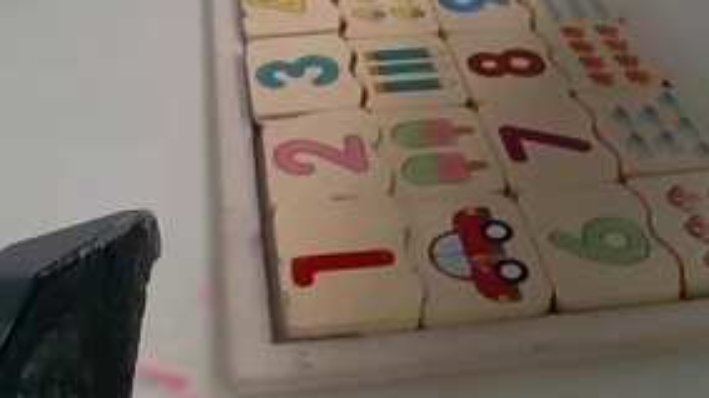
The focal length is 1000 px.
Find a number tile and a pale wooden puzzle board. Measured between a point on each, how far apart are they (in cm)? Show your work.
Number tile: at (344, 276), depth ≈ 20.2 cm
Pale wooden puzzle board: at (266, 361), depth ≈ 18.6 cm
Offset across the image ≈ 2.0 cm
Depth offset = 20.2 - 18.6 = 1.6 cm
Straight-line distance = sqrt(offset across the image^2 + depth offset^2) = sqrt(2.0^2 + 1.6^2) = 2.6 cm
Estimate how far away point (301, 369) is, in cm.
18.6
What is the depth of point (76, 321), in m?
0.078
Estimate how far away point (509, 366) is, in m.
0.191
